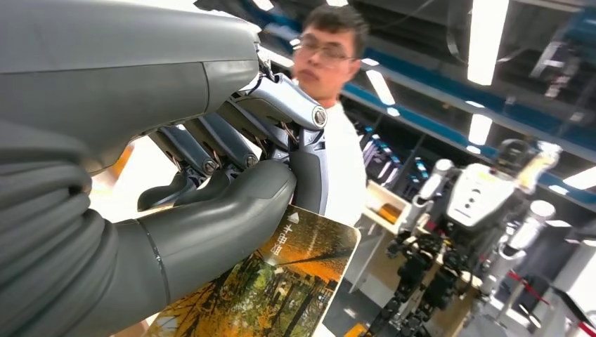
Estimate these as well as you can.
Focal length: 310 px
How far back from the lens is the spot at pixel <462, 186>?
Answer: The depth at the spot at pixel <462, 186> is 1.77 m.
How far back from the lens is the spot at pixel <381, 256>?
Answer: The depth at the spot at pixel <381, 256> is 2.79 m.
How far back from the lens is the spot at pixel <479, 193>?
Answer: The depth at the spot at pixel <479, 193> is 1.70 m.
